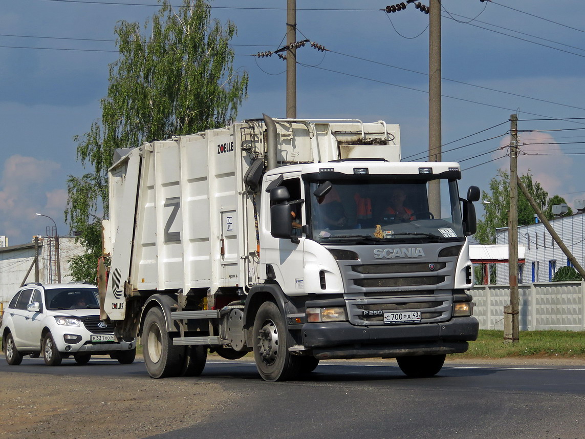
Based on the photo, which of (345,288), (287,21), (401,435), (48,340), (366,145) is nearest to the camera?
(401,435)

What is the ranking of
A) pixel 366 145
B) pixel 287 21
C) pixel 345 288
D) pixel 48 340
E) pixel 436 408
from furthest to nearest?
1. pixel 287 21
2. pixel 48 340
3. pixel 366 145
4. pixel 345 288
5. pixel 436 408

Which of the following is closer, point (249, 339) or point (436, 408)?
point (436, 408)

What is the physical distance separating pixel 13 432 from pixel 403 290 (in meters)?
4.84

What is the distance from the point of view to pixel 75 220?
137 feet

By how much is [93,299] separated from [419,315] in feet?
38.3

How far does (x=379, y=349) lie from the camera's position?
11.3 metres

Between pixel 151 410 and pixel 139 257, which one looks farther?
pixel 139 257

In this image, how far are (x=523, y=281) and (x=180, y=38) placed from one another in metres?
33.8

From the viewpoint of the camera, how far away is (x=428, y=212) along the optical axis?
11703mm

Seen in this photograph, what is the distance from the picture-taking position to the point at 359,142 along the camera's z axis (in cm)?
1334

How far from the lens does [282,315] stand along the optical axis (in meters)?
11.6

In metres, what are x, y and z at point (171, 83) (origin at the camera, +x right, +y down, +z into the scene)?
(-5.40, -6.09, 41.12)

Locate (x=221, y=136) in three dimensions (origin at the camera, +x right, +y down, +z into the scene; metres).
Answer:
(-1.02, -1.20, 13.23)

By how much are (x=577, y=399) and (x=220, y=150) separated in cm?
636

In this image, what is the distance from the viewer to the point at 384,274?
11.1 m

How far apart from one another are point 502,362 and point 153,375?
730 centimetres

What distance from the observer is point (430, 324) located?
37.3ft

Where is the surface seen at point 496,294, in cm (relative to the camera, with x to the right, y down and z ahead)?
(764, 279, 3438)

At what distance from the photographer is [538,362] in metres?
17.8

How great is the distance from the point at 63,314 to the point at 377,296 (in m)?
11.1

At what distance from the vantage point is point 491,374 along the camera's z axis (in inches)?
514

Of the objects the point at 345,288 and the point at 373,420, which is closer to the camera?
the point at 373,420
